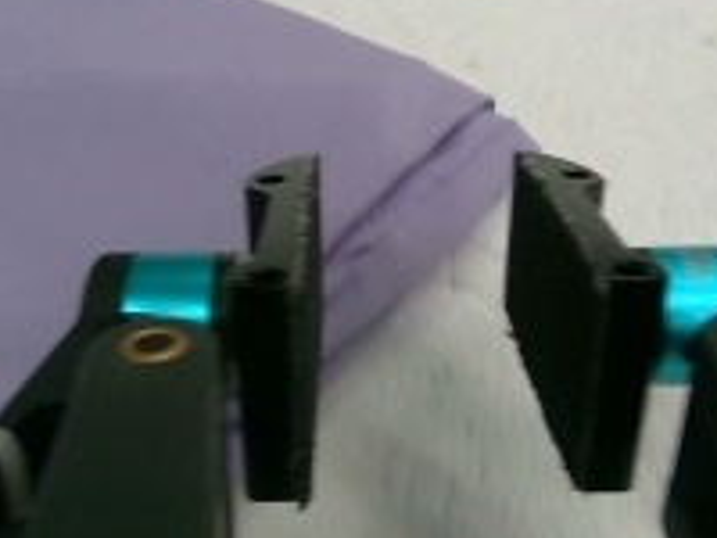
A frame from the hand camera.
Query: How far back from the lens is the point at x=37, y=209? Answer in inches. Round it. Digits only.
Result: 6
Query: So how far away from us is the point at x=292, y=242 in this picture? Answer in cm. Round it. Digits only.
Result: 9
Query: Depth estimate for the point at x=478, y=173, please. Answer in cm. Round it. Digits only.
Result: 14
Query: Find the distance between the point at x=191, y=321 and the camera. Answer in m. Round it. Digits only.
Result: 0.08
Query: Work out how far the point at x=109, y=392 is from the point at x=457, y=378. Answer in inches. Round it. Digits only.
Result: 3
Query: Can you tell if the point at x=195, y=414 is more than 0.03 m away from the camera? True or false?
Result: True.
